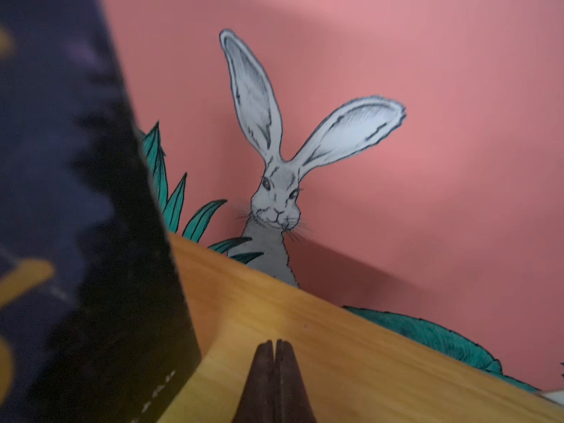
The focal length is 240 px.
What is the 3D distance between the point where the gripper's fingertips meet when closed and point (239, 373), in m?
0.026

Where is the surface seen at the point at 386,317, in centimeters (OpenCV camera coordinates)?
(14.8, 14.3, 34.3)

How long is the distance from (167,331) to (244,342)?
0.049 m

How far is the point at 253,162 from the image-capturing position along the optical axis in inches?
10.57

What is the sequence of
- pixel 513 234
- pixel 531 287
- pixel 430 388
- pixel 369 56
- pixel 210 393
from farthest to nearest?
pixel 531 287
pixel 513 234
pixel 369 56
pixel 430 388
pixel 210 393

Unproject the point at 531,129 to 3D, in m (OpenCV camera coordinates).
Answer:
(0.177, -0.055, 0.180)

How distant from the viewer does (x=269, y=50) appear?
0.203 m

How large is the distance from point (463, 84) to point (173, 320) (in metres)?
0.226

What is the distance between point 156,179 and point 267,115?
7.90 inches

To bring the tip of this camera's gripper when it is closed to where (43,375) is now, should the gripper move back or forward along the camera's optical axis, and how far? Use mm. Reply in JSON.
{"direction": "back", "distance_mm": 47}

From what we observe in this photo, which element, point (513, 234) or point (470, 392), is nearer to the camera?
point (470, 392)

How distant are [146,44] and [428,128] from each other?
0.266 m

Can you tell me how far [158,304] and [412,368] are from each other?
0.131 m

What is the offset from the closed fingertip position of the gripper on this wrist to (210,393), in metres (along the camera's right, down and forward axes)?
(-0.025, 0.021, 0.007)

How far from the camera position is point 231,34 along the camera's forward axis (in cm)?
20.4

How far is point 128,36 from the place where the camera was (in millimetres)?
229

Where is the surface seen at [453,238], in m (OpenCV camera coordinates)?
(0.170, 0.025, 0.245)

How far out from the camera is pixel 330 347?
0.124 metres

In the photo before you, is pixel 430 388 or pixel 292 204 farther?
pixel 292 204

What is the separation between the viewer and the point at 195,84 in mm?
236

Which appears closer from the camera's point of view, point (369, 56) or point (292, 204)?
point (369, 56)

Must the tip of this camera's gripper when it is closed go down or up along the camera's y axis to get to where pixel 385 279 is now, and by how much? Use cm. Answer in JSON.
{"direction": "down", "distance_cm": 2.7}

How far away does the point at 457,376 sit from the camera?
0.129m

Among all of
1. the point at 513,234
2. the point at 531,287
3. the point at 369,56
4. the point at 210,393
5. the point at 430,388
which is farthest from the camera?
the point at 531,287

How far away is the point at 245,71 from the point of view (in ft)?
0.711

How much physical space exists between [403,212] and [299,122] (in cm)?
13.4

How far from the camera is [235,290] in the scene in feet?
0.434
